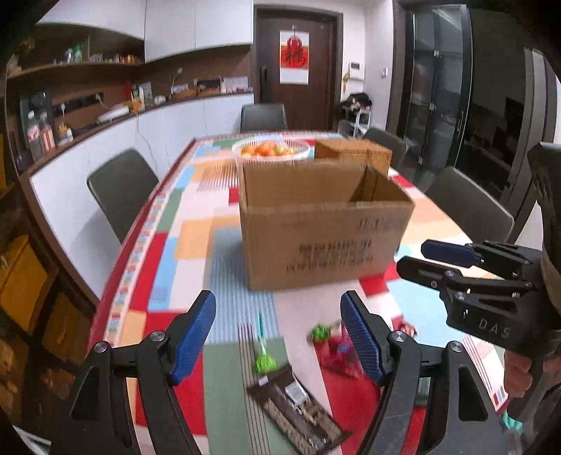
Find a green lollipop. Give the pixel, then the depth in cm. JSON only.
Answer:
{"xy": [265, 360], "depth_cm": 22.2}

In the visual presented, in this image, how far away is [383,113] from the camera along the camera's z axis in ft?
5.564

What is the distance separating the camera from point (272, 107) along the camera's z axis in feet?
5.170

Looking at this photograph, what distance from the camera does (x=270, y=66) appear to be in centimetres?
181.6

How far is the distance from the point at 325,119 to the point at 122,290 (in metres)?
2.675

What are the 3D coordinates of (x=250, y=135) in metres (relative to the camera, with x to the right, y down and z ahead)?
(-0.156, -0.580, 1.113)

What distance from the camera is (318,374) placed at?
0.225 m

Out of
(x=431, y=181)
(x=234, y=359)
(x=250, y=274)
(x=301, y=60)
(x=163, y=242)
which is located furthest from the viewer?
(x=301, y=60)

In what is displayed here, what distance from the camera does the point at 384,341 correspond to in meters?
0.072

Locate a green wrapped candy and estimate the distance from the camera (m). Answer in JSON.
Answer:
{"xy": [320, 332], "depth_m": 0.251}

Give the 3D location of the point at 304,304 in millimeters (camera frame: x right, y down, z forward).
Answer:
(39, 99, 307)

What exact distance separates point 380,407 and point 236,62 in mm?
2420

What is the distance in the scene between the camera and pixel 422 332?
0.253 metres

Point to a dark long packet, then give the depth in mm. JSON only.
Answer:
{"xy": [297, 409], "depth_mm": 180}

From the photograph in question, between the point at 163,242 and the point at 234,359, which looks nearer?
the point at 234,359

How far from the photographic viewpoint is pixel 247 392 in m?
0.207

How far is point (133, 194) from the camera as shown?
0.742 metres

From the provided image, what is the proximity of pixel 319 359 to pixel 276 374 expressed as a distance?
60mm

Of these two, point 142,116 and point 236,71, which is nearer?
point 142,116

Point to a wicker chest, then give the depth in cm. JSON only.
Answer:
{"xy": [353, 154], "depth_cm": 60.3}

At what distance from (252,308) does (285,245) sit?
0.113 m
